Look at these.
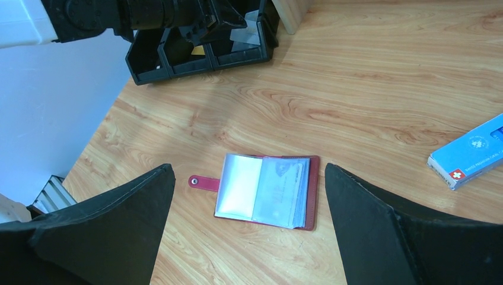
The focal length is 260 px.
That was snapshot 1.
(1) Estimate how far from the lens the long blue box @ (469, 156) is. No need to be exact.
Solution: Close to 256 millimeters.
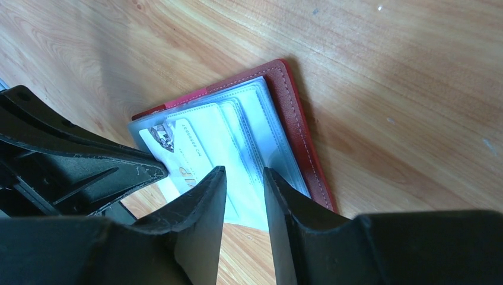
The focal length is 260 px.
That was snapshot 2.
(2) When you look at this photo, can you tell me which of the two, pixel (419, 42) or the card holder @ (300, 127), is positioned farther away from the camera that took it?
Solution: Looks like the card holder @ (300, 127).
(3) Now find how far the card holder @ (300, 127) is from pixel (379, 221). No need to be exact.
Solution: The distance is about 98 millimeters.
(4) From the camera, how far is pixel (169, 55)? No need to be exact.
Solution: Somewhere near 174 millimeters.
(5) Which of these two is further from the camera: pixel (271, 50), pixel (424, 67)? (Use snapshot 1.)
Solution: Pixel (271, 50) is further.
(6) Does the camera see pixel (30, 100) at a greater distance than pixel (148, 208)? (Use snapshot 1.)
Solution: yes
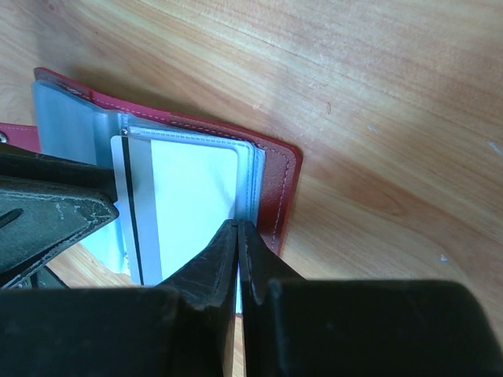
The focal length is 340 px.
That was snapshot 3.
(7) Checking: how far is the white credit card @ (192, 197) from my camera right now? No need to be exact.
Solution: Close to 146 millimeters.
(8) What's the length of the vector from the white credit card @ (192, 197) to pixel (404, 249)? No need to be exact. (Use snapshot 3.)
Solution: That's roughly 85 millimeters.
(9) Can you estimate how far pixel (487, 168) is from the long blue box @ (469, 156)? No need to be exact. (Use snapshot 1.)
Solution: It's about 23 millimeters.
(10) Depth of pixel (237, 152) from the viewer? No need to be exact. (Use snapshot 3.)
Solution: 131 millimeters from the camera.
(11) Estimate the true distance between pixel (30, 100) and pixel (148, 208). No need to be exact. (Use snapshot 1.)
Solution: Best guess: 703 millimeters.
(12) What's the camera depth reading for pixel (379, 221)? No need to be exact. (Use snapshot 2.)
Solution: I'd say 33 millimeters.
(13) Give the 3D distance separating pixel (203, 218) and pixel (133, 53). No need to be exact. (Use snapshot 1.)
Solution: About 440 millimeters, straight-line.
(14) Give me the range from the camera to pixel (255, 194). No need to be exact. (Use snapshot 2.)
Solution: I'd say 161 millimeters.
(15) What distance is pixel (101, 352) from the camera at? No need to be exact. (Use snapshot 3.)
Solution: That's 29 millimeters.
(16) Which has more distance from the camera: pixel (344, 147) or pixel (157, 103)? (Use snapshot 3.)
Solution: Pixel (157, 103) is the more distant one.
